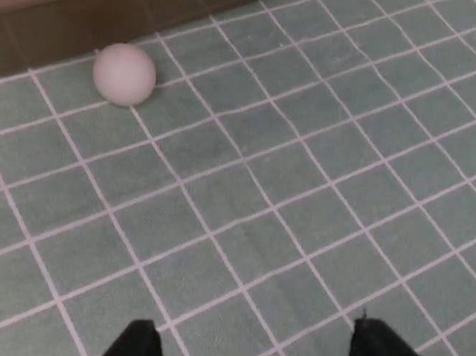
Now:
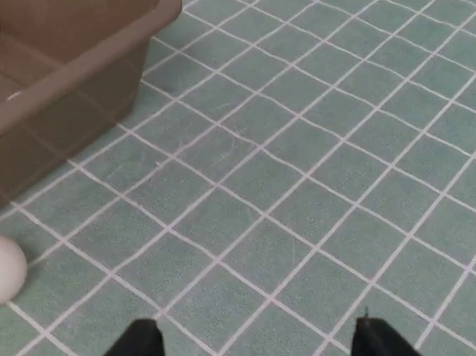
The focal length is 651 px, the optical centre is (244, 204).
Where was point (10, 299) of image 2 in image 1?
[133, 105]
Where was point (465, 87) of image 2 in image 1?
out of view
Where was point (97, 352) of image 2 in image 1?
[185, 168]
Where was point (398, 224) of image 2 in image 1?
[461, 168]
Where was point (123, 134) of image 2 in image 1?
[261, 10]
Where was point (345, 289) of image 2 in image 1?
[395, 200]
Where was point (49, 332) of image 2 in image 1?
[154, 141]
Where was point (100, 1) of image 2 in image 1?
out of view
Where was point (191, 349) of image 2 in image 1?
[255, 194]
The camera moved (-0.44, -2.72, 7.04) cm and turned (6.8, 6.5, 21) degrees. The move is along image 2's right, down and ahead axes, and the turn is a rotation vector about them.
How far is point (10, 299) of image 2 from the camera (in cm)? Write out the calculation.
Match in image 1: (133, 105)
Lens distortion: small
Corrected for the turn = (133, 105) rotated by (-6.8, -6.5, -21) degrees = (43, 240)
Shift in y = 240 − 299 = -59 px
Pixels from centre = 240 − 204 = 36 px
Depth = (focal length × move down − pixels from centre × move ahead) ÷ shift = (651 × (-2.72) − 36 × 7.04) ÷ (-59) = (-1770.72 − 253.44) ÷ (-59) = -2024.16 ÷ (-59) = 34.3 cm
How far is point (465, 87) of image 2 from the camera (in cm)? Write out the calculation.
Match in image 1: out of view, so can't triangulate
Depth by eye ≈ 52.2 cm
